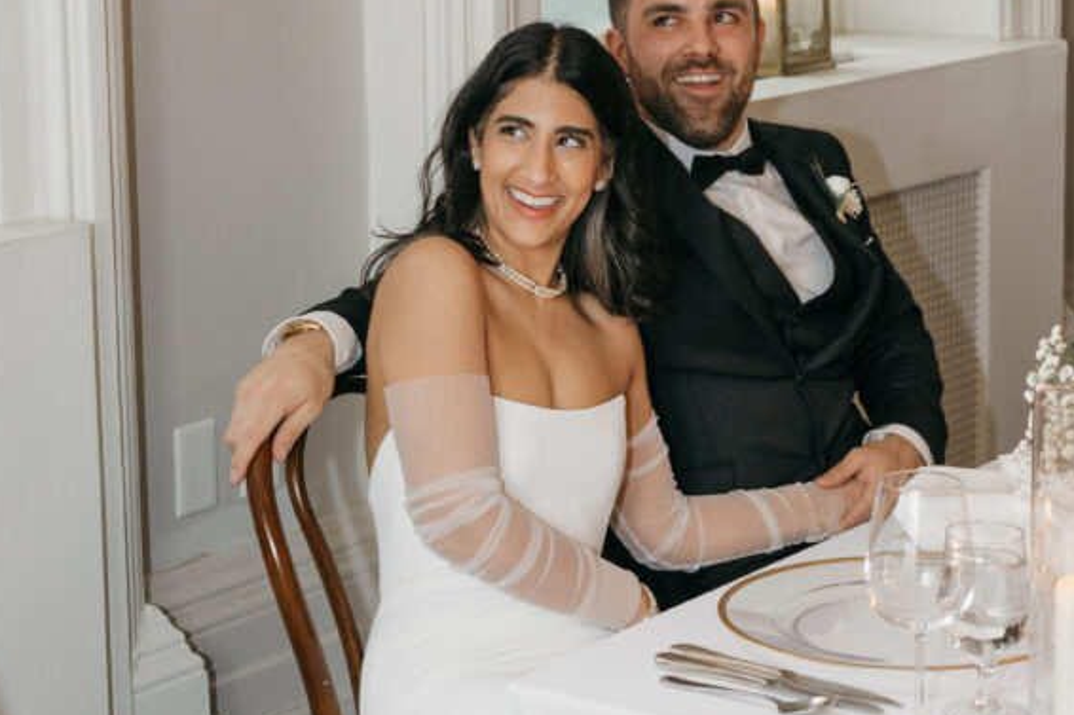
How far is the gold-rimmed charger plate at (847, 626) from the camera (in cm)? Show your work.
Edge pixels: (722, 623), (961, 649)
Real span parallel to the image plane ≈ 19.6 cm
Apparent span = √((961 − 722)² + (649 − 623)²) = 240 px
Focal length ≈ 2110 px
Depth = focal length × real span / apparent span = 2110 × 19.6 / 240 = 172.3 cm
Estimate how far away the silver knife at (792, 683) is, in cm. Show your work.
Edge pixels: (655, 653), (887, 712)
Real span parallel to the image plane ≈ 17.7 cm
Apparent span = √((887 − 655)² + (712 − 653)²) = 239 px
Depth = focal length × real span / apparent span = 2110 × 17.7 / 239 = 156.3 cm
